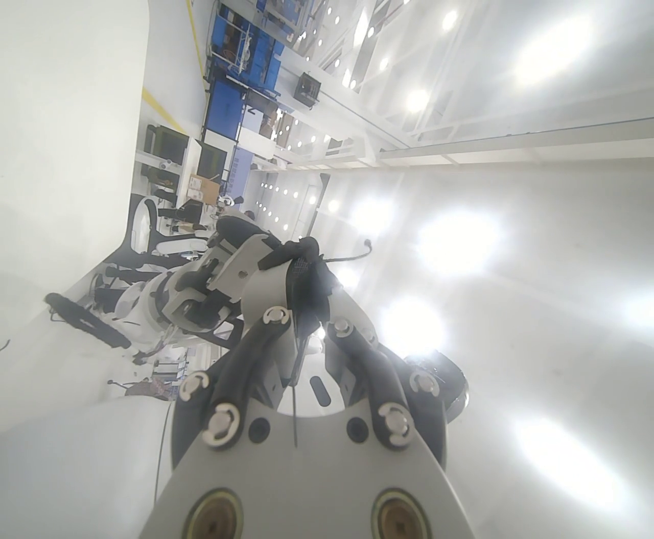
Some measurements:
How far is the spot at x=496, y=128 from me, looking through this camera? 324.5cm.
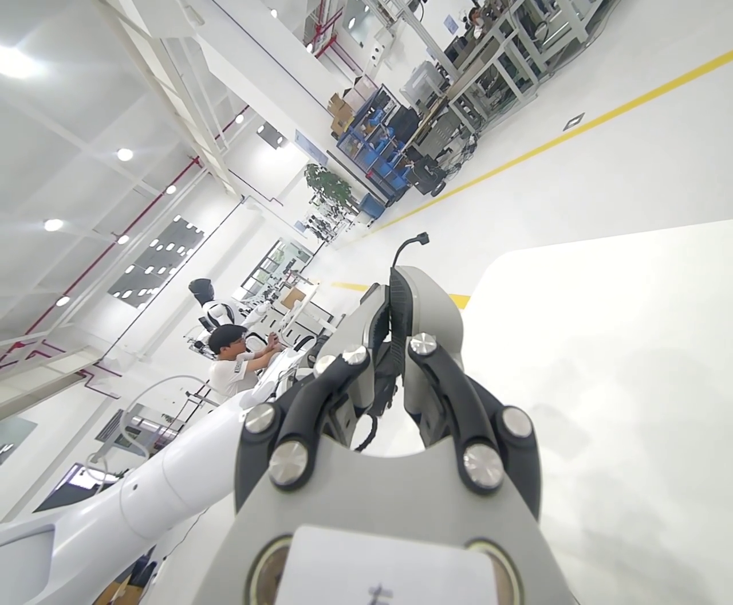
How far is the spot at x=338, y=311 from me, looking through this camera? 362.7cm.
